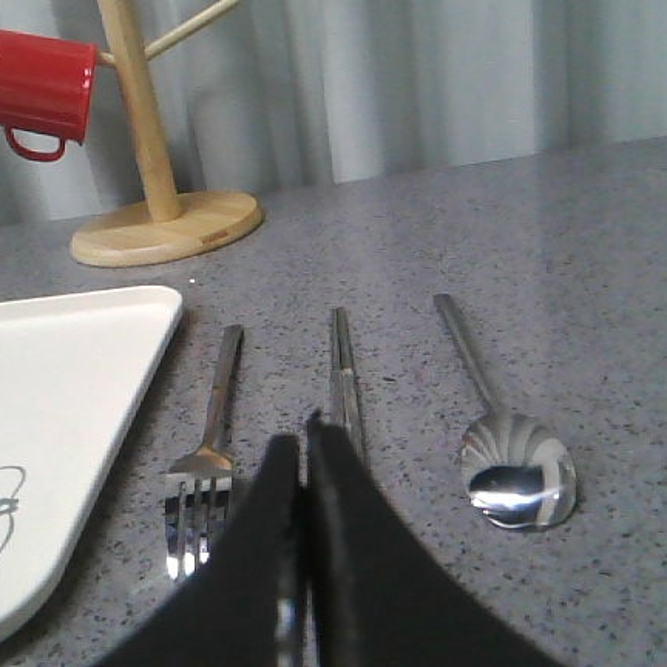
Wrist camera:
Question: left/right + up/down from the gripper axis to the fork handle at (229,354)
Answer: left: 0.038 m and down: 0.099 m

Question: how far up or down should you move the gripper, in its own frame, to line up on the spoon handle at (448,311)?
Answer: down: 0.081 m

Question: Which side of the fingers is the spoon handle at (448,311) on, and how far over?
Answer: right: 0.074 m

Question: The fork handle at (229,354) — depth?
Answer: approx. 0.382 m

